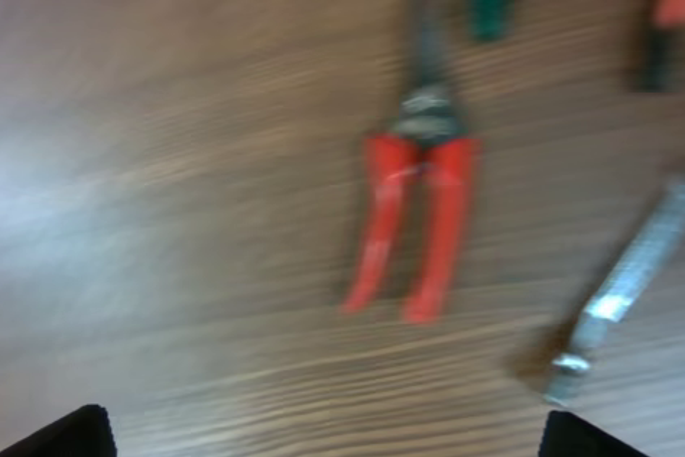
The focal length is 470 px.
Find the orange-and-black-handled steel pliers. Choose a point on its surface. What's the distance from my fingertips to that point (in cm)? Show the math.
Where the fingertips would meet: at (324, 431), depth ≈ 9.5 cm
Orange-and-black-handled steel pliers: at (424, 149), depth ≈ 24.2 cm
Ahead = object depth − fingertip depth = 24.2 − 9.5 = 14.7 cm
Right of the fingertips ≈ 5.1 cm
Down from the fingertips ≈ -9.1 cm
Straight-line distance = √(ahead² + right² + down²) = √(14.7² + 5.1² + (-9.1)²) = 18.0 cm
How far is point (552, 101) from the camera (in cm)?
24.3
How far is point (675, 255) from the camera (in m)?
0.247
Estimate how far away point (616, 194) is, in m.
0.246
